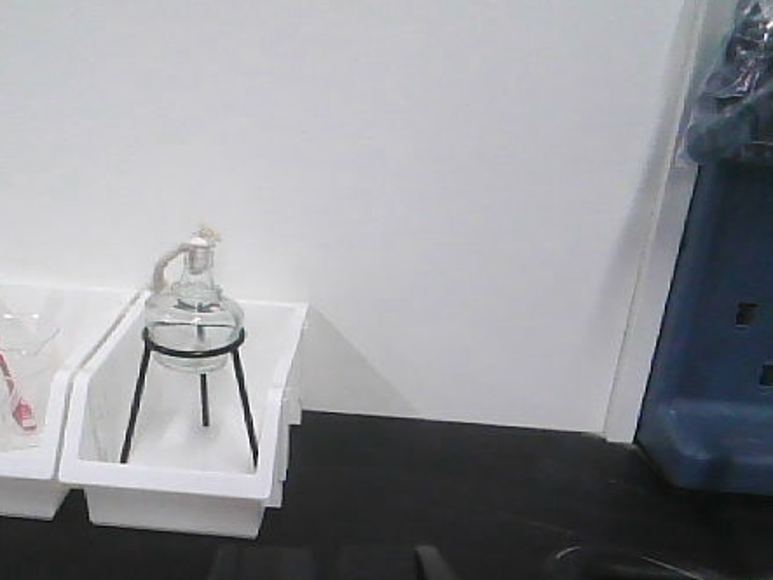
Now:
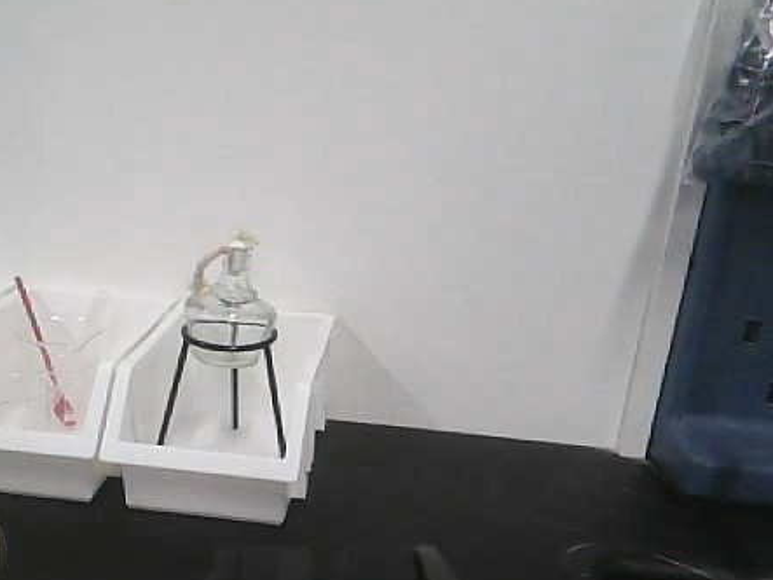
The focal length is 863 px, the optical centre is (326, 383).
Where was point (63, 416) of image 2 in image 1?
[22, 421]
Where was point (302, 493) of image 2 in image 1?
[277, 503]
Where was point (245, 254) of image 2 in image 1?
[207, 251]
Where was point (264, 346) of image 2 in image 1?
[231, 350]
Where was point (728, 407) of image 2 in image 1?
[719, 392]
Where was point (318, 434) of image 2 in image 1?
[293, 430]
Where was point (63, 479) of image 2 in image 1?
[22, 498]
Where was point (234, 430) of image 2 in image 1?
[204, 427]
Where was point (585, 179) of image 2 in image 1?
[570, 155]
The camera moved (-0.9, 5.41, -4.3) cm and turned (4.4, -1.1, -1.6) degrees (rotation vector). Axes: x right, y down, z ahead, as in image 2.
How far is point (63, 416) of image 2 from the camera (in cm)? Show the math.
In image 1: (22, 421)
Lens distortion: small
Corrected for the turn = (22, 421) rotated by (-4.4, 1.1, 1.6) degrees = (37, 479)
Parallax in y = 479 - 416 = 63 px
Pixels from centre = 479 - 383 = 96 px
Depth = (focal length * move down - pixels from centre * move ahead) / parallax = (863 * 5.41 - 96 * (-4.3)) / 63 = (4668.83 - (-412.8)) / 63 = 5081.63 / 63 = 80.7 cm
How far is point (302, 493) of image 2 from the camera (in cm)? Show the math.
In image 1: (277, 503)
Lens distortion: small
Corrected for the turn = (277, 503) rotated by (-4.4, 1.1, 1.6) degrees = (289, 570)
Parallax in y = 570 - 493 = 77 px
Pixels from centre = 570 - 383 = 187 px
Depth = (focal length * move down - pixels from centre * move ahead) / parallax = (863 * 5.41 - 187 * (-4.3)) / 77 = (4668.83 - (-804.1)) / 77 = 5472.93 / 77 = 71.1 cm
